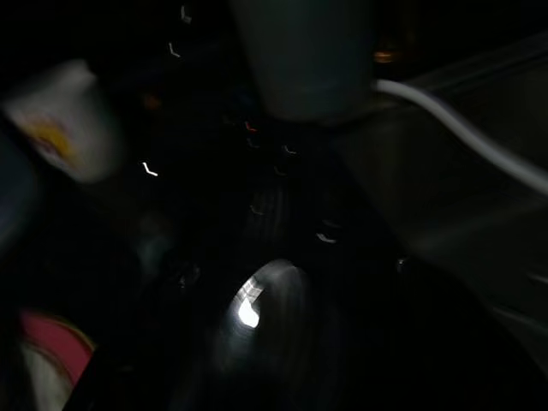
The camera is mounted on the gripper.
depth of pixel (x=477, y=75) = 33.8 cm
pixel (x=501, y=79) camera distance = 33.9 cm
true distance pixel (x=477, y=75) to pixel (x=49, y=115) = 39.8 cm
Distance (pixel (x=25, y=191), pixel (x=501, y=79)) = 46.7 cm
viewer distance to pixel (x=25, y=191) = 30.7 cm
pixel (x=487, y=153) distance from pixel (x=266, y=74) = 22.8 cm
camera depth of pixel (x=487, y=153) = 33.3 cm
